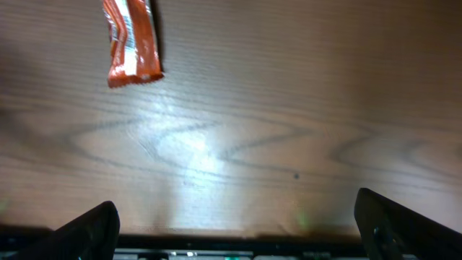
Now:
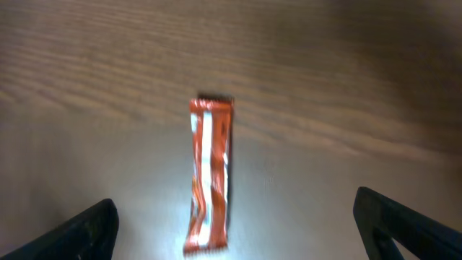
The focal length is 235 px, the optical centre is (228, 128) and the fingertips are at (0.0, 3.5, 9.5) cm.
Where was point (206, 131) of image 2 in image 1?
out of view
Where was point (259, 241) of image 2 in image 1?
[200, 69]
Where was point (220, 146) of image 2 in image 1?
out of view
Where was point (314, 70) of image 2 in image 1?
out of view
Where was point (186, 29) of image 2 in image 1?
out of view
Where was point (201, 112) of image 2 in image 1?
out of view
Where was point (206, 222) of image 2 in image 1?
[129, 43]
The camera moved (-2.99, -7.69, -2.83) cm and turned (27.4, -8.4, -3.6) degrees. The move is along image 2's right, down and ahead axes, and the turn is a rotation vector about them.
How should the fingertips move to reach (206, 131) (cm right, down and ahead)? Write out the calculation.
In image 1: out of view, so can't triangulate
Depth by eye ~ 26.8 cm
Right of the camera = (x - centre x) * depth / focal length = (206 - 228) * 26.8 / 235 = -2.5 cm
Down from the camera = (y - centre y) * depth / focal length = (131 - 128) * 26.8 / 235 = 0.3 cm
From the fingertips = (right, down, depth) - fingertips = (-2.5, 0.3, 26.8) - (0.0, 3.5, 9.5) = (-2.5, -3.2, 17.3) cm
Between the fingers? no
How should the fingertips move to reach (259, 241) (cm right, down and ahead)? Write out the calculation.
In image 1: (200, 69)
Lens distortion: small
With the camera's turn undone = (200, 69) rotated by (-27.4, 8.4, 3.6) degrees = (235, 183)
Shift in y = 183 - 241 = -58 px
Pixels from centre = 183 - 128 = 55 px
Depth = (focal length * move down - pixels from centre * move ahead) / shift = (235 * (-7.69) - 55 * (-2.83)) / (-58) = (-1807.15 - (-155.65)) / (-58) = -1651.5 / (-58) = 28.5 cm
Right of the camera = (x - centre x) * depth / focal length = (259 - 228) * 28.5 / 235 = 3.8 cm
Down from the camera = (y - centre y) * depth / focal length = (241 - 128) * 28.5 / 235 = 13.7 cm
From the fingertips = (right, down, depth) - fingertips = (3.8, 13.7, 28.5) - (0.0, 3.5, 9.5) = (3.8, 10.2, 19.0) cm
Between the fingers? no
